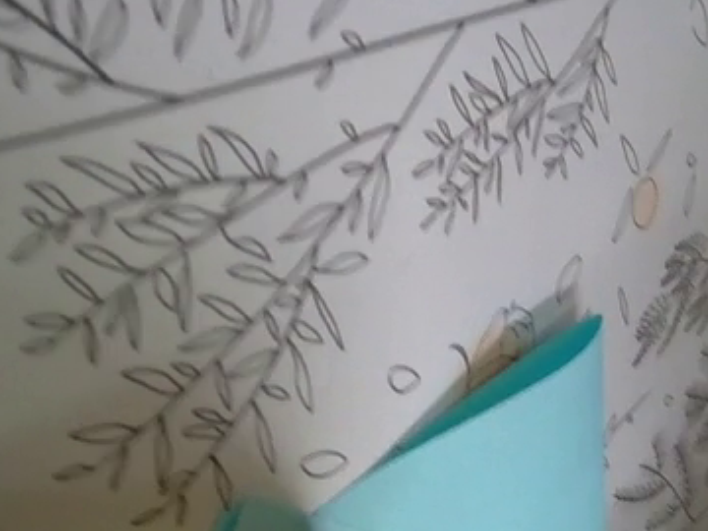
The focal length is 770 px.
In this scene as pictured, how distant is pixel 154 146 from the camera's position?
69mm

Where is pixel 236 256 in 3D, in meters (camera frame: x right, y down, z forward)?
(-0.012, -0.001, 0.077)

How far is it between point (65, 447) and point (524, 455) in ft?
0.248

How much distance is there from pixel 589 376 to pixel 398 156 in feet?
0.198

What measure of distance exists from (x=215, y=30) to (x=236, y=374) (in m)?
0.034

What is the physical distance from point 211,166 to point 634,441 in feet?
0.385

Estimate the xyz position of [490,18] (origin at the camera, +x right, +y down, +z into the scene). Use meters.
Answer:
(0.017, -0.031, 0.099)

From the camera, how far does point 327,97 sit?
8.2cm

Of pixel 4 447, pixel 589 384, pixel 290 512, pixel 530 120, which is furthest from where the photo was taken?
pixel 589 384

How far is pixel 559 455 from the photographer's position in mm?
127

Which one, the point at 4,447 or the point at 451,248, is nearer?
the point at 4,447

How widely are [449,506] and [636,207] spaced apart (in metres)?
0.063

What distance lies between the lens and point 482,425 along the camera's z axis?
111 mm

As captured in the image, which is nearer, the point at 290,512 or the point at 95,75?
the point at 95,75

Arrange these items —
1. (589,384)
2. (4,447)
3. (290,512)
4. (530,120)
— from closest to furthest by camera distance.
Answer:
1. (4,447)
2. (290,512)
3. (530,120)
4. (589,384)

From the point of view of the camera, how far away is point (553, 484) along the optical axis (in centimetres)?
12.8

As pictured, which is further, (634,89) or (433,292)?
(634,89)

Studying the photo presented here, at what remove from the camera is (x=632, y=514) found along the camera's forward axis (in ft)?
0.533

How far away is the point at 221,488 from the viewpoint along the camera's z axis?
8.1cm

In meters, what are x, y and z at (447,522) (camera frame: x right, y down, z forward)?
(0.013, 0.037, 0.110)

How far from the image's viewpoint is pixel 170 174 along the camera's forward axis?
0.070m

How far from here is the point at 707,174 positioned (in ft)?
0.513

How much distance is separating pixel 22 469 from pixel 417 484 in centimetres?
5.6
